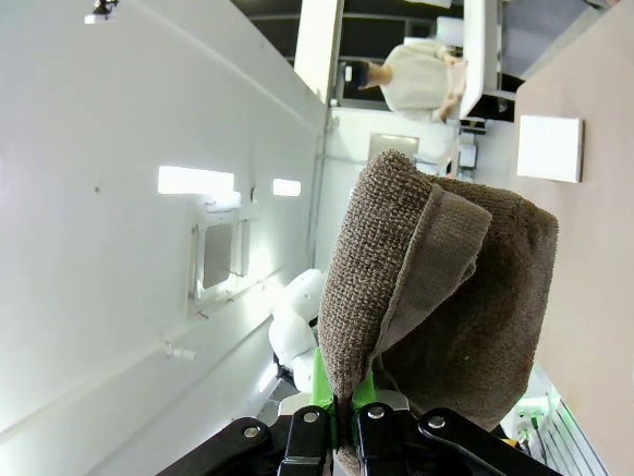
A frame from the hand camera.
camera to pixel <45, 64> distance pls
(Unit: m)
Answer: 1.366 m
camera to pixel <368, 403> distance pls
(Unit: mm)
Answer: 109 mm
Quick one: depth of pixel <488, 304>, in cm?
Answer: 13.8 cm
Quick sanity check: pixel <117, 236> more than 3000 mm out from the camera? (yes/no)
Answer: No
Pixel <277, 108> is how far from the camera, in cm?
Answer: 398.6 cm
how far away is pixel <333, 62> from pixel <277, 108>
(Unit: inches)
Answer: 78.2 in
